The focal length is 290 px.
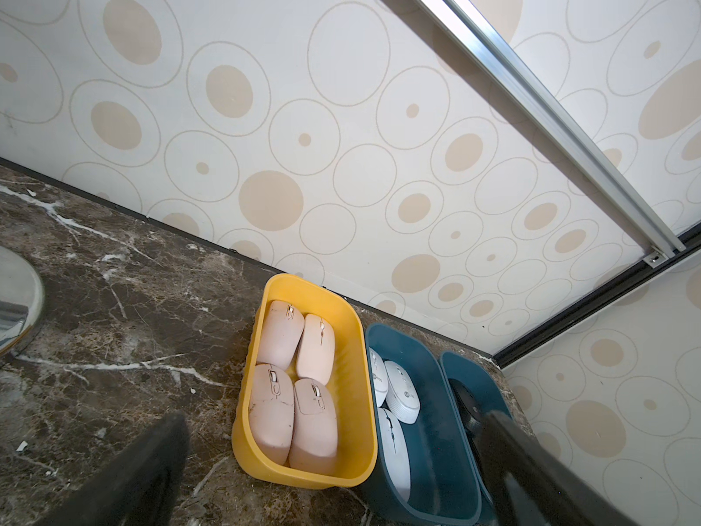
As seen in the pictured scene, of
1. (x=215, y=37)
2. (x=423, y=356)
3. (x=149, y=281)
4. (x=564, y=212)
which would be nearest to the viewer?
(x=215, y=37)

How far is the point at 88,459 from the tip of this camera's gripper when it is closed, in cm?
27.5

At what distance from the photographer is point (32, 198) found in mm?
338

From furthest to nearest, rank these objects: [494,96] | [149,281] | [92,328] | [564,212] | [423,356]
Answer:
[564,212] → [423,356] → [494,96] → [149,281] → [92,328]

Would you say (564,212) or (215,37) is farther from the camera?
(564,212)

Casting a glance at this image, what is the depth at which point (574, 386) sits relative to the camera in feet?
2.406

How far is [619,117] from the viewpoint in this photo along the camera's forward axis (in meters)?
0.473

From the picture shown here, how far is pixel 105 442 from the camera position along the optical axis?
0.245 meters

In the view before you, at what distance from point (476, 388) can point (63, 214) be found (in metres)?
0.726

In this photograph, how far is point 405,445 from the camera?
1.381 ft

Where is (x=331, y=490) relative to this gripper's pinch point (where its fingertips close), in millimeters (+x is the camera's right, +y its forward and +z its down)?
(-17, 246, 198)

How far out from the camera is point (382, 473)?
324 millimetres

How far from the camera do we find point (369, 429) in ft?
1.153

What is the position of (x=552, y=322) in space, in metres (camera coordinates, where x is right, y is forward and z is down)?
(0.521, 0.799, 0.145)

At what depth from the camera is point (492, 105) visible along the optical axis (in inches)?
17.27

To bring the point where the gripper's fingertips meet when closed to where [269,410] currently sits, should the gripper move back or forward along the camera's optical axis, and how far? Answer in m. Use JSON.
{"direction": "forward", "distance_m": 0.220}

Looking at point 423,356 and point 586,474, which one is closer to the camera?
point 423,356

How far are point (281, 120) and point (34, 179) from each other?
32.9 centimetres

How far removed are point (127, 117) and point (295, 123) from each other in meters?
0.221

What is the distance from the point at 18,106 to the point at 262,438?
48.1 centimetres

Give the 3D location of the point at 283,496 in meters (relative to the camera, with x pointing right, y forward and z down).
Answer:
(-0.072, 0.307, 0.231)

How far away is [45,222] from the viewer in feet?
1.085

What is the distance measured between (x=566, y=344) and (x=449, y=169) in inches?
22.86

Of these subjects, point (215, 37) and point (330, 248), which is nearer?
point (215, 37)

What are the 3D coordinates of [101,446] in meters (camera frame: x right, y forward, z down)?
(-0.218, 0.242, 0.150)

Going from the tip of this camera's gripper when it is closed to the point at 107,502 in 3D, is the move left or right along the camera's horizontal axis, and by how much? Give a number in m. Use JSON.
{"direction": "left", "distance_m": 0.045}

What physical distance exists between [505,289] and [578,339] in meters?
0.238
